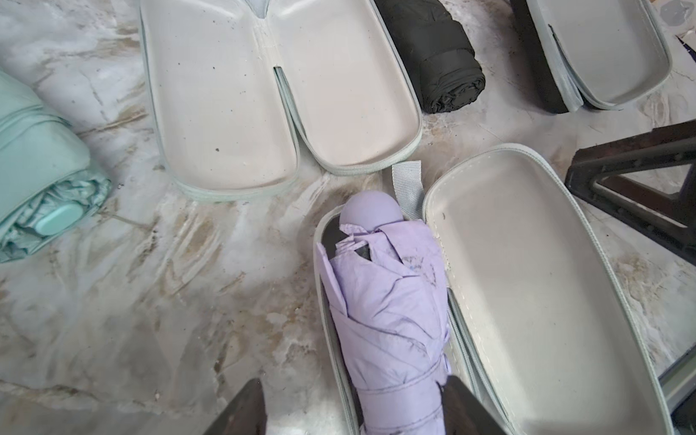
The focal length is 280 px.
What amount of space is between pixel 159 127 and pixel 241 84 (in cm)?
8.1

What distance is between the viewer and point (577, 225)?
16.8cm

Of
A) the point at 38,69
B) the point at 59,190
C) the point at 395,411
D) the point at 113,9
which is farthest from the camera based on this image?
the point at 113,9

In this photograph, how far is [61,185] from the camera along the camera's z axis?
0.158m

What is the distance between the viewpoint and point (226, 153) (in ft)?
0.651

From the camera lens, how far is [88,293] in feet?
0.554

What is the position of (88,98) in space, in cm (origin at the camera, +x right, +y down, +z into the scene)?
(-17.8, -7.7, 20.6)

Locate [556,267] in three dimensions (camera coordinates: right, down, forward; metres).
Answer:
(0.136, 0.031, 0.179)

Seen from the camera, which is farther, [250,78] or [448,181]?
[250,78]

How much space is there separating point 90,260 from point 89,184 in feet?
0.140

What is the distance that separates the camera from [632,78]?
0.994ft

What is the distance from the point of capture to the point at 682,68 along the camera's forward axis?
0.386 metres

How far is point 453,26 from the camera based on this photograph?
254 mm

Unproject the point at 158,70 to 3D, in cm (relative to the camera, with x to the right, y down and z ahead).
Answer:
(-12.0, -8.7, 18.9)

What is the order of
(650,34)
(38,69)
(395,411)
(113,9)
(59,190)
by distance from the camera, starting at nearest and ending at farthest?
(395,411) → (59,190) → (38,69) → (113,9) → (650,34)

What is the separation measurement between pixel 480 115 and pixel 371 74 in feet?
0.384

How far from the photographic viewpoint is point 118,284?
173 millimetres

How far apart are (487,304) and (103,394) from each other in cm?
24.2

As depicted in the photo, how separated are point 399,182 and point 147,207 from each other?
173mm

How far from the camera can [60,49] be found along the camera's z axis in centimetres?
21.2

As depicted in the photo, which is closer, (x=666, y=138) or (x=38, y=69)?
(x=666, y=138)

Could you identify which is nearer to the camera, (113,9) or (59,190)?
(59,190)

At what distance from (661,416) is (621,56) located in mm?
335
